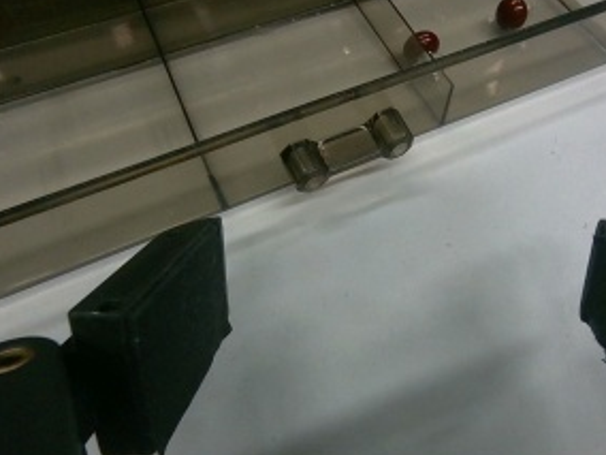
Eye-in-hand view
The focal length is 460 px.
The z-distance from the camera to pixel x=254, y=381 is 11.9 centimeters.
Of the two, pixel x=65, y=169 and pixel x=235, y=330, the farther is pixel x=65, y=169.
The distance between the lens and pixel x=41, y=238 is 11.9 centimeters.
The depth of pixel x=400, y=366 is 11.6 centimeters.
